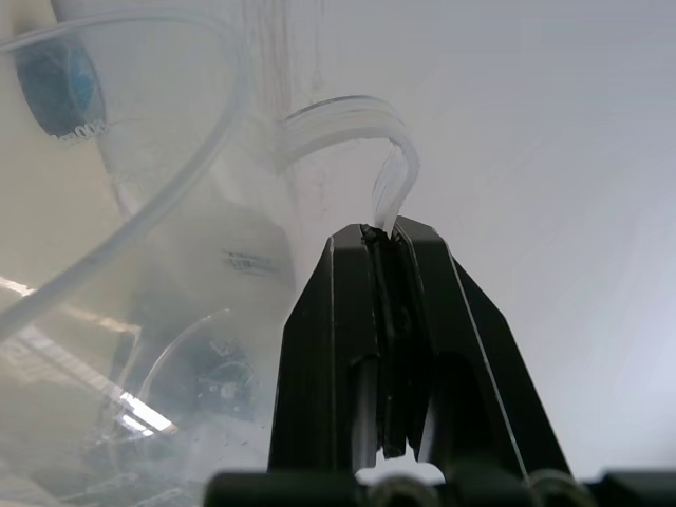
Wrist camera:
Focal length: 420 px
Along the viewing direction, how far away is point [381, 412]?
around 2.5 inches
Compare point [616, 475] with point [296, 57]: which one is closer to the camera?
point [616, 475]
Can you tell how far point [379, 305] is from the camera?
around 2.5 inches
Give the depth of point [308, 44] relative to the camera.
around 20.0 inches
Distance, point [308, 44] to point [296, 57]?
around 0.9 inches
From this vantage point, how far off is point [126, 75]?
around 5.5 inches
